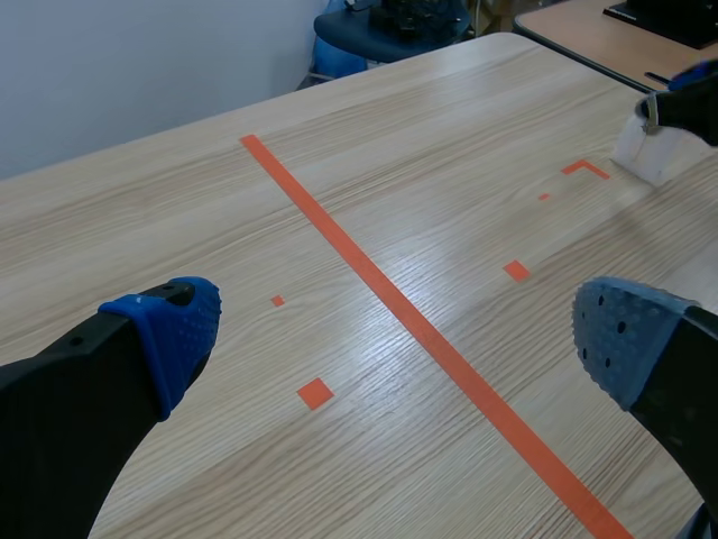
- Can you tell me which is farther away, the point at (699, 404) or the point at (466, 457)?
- The point at (466, 457).
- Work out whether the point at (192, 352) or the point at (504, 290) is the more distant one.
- The point at (504, 290).
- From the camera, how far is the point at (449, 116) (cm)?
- Approximately 56.8 centimeters.
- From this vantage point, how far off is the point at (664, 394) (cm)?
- Approximately 8.3 centimeters.
